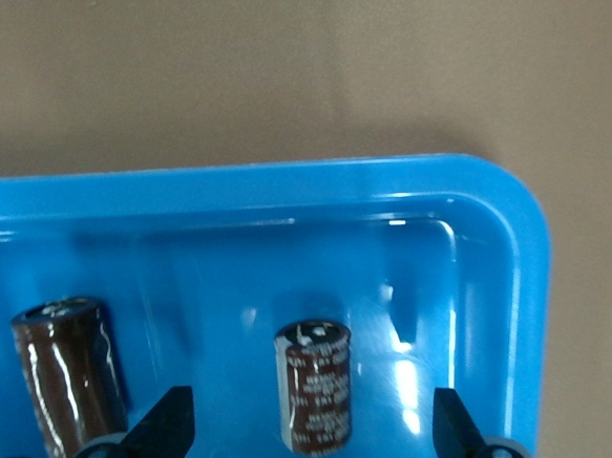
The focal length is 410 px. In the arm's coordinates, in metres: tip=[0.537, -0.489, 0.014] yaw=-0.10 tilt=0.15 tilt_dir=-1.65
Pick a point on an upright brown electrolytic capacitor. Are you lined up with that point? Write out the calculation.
Upright brown electrolytic capacitor: at (315, 388)
Going straight down, the gripper lands at: (313, 409)
Gap right in the picture: about 0.001 m
Gap up in the picture: about 0.016 m
Picture right, in the arm's axes = (cos(yaw), sin(yaw)) = (cos(-0.10), sin(-0.10)) = (0.995, -0.100)
Picture up, in the arm's axes = (-sin(yaw), cos(yaw)) = (0.100, 0.995)
Move = gap right * picture right + gap up * picture up = 0.001 * (0.995, -0.100) + 0.016 * (0.100, 0.995) = (0.003, 0.016) m
Goal = tip + move = (0.537, -0.489) + (0.003, 0.016) = (0.540, -0.473) m
Distance to move = sqrt(0.003^2 + 0.016^2) = 0.016 m
Lined up (within 0.02 m)? 0.016 < 0.02, so yes
